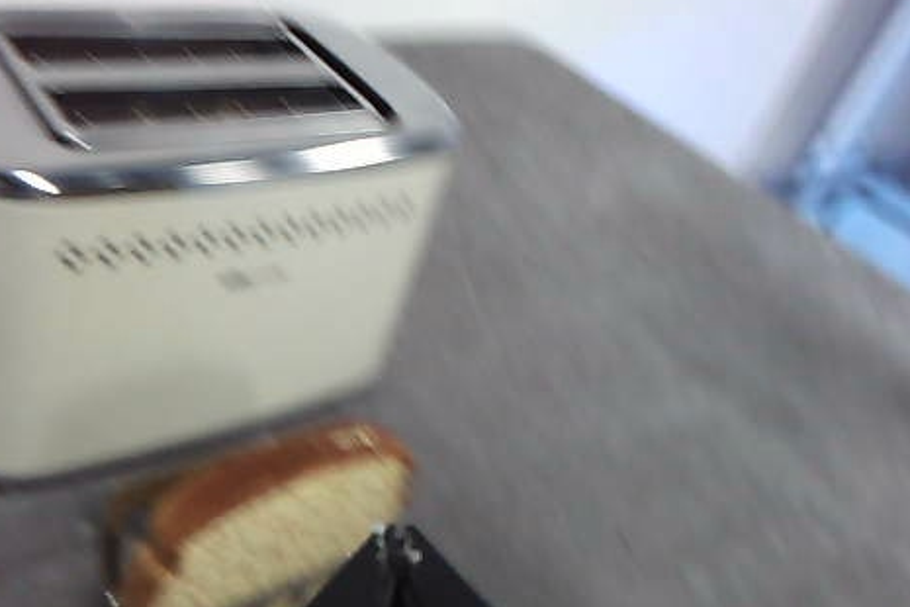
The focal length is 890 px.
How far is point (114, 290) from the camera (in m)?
0.357
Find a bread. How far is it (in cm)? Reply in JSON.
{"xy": [278, 512], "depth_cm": 29.9}
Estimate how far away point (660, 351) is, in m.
0.659
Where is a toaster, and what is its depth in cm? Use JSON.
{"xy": [157, 218], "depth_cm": 34.4}
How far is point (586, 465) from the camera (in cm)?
54.5
